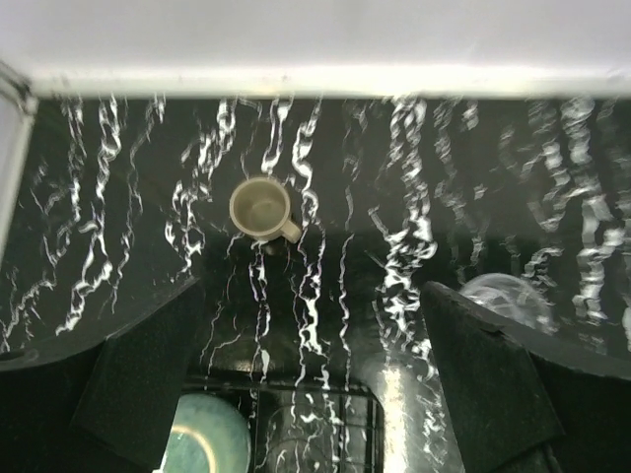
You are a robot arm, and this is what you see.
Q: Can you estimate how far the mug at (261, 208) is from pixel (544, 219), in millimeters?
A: around 338 millimeters
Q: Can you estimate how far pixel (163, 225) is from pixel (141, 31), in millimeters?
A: around 231 millimeters
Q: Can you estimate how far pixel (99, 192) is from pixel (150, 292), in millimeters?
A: around 153 millimeters
